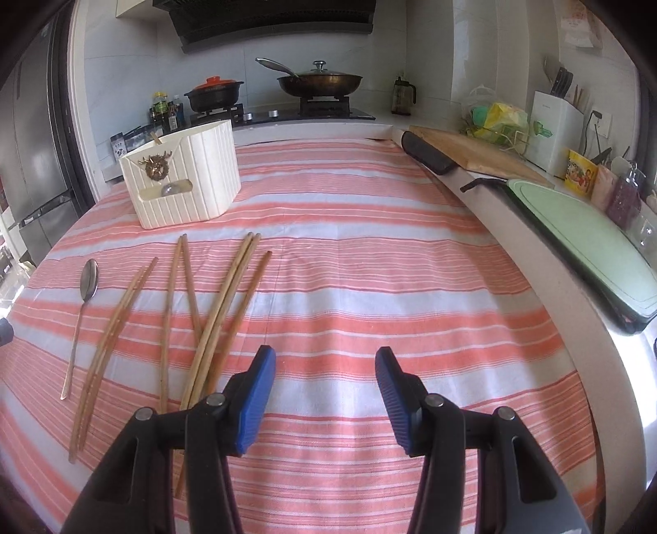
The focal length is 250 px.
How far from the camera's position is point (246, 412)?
72mm

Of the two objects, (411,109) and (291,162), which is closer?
(291,162)

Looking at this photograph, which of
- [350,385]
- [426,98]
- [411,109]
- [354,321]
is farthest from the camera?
[411,109]

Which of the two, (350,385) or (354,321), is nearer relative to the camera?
(350,385)

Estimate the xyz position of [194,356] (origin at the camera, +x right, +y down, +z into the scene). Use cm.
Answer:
(-9.5, 5.3, 16.3)

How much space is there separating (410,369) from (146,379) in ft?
0.657

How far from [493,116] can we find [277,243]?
706 mm

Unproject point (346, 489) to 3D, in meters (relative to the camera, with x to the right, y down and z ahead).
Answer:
(0.012, 0.114, 0.105)

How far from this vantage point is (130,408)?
0.131 metres

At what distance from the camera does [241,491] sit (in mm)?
102

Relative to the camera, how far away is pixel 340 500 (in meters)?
0.100

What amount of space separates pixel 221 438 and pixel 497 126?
83.3 cm

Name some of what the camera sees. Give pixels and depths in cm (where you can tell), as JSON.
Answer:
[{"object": "desk", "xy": [390, 267], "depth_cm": 23.7}, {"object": "green board", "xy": [595, 255]}, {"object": "wooden board", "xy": [472, 151], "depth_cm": 34.7}]

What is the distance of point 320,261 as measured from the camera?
0.244 metres

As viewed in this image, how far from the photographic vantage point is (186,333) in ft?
0.609

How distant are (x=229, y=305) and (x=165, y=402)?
99 millimetres

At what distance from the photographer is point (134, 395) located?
0.140 m

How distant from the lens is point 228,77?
858mm
